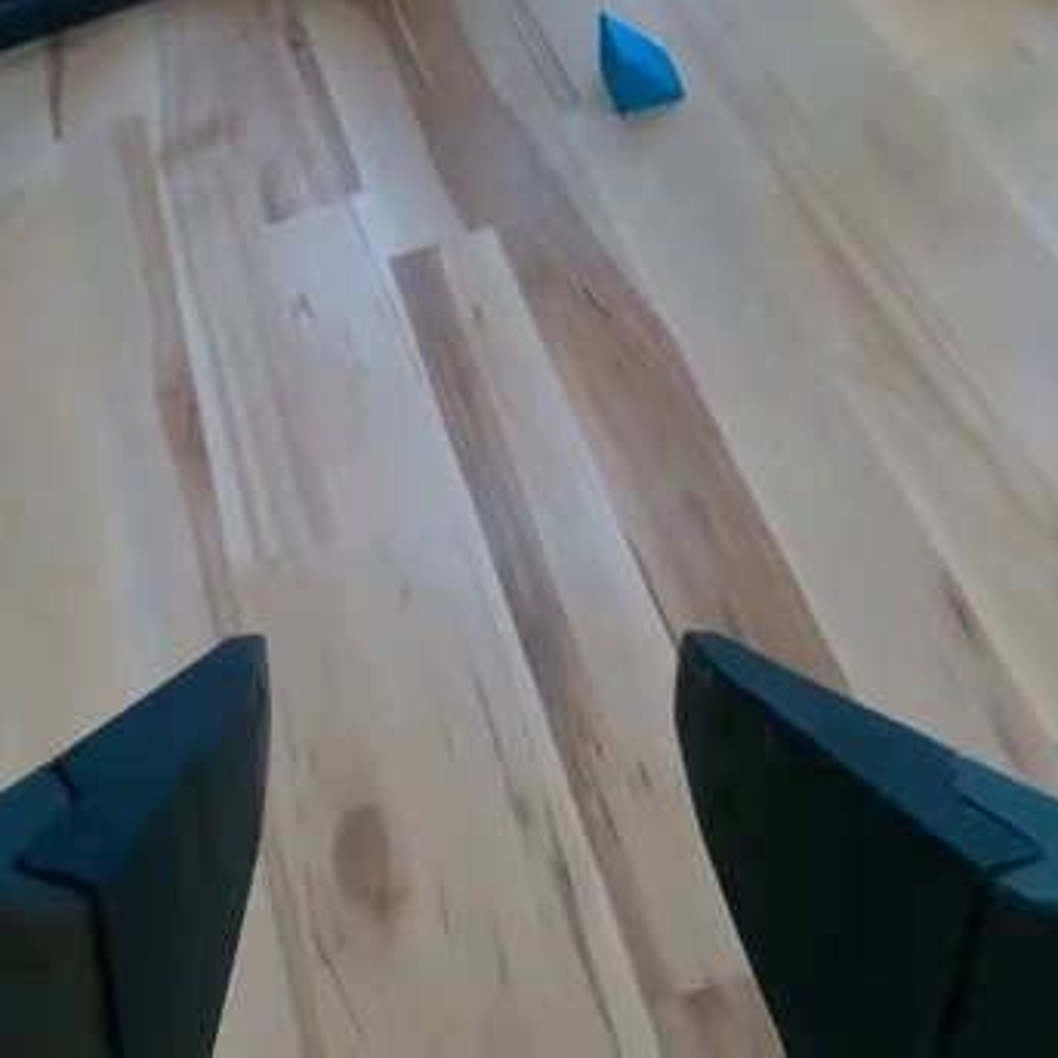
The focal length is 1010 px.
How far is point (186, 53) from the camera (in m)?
0.493
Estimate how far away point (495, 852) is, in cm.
29.5
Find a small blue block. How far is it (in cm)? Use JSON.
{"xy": [640, 75], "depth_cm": 40.6}
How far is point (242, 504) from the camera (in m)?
0.367
